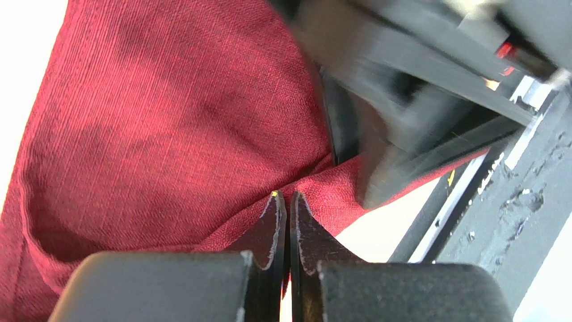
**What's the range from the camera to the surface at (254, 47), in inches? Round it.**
6 inches

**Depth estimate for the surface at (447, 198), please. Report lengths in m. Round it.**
0.24 meters

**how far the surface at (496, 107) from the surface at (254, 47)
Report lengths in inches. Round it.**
4 inches

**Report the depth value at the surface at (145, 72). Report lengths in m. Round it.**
0.13 meters

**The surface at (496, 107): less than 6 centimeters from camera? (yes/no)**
no

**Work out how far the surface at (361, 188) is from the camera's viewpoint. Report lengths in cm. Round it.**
14 centimeters

